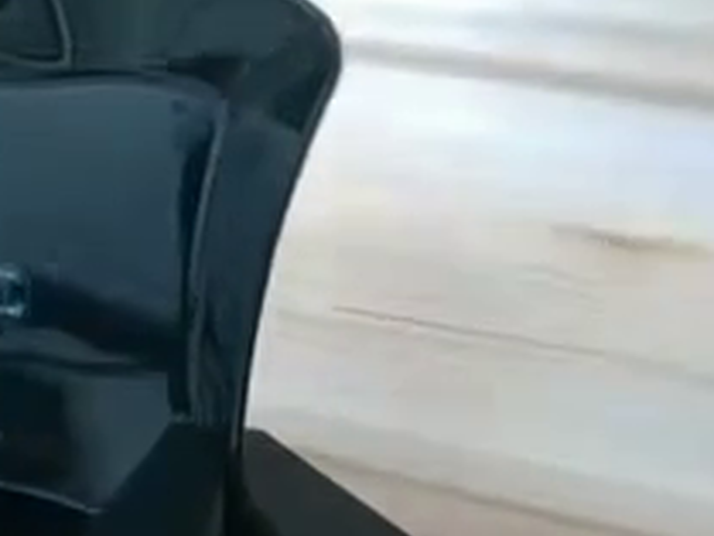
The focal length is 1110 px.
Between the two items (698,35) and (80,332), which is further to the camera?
(698,35)

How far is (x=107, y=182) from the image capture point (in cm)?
12.4

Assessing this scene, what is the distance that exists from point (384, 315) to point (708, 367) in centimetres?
5.7

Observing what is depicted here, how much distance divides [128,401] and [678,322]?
0.12m

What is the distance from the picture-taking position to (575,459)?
21.6 centimetres

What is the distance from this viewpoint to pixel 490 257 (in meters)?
0.22

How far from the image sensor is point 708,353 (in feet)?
0.69

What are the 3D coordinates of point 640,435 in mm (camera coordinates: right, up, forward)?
(49, -30, 213)

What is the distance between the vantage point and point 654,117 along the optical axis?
211 millimetres

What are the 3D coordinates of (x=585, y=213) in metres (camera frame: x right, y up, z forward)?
(0.039, 0.010, 0.214)

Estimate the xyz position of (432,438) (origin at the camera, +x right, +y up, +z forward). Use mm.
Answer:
(13, -33, 223)

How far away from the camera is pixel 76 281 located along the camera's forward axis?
0.13 metres

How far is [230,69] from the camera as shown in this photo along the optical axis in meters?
0.12

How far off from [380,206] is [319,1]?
4.3 centimetres

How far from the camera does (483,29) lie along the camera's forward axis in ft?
0.71

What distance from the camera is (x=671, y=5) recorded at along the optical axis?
0.21 metres

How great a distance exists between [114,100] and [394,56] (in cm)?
10.8

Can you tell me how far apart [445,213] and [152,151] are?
10.6 centimetres
